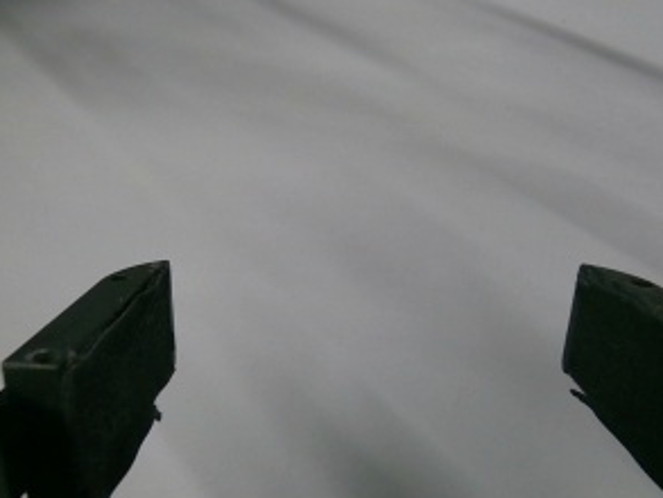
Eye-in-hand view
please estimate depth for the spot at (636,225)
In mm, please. 178mm
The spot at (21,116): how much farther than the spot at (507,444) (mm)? 102mm
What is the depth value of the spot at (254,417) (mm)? 148mm
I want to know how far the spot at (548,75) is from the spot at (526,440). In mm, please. 168mm
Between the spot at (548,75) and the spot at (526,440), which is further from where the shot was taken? the spot at (548,75)
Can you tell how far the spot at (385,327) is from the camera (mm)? 162mm
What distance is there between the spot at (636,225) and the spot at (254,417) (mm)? 149mm
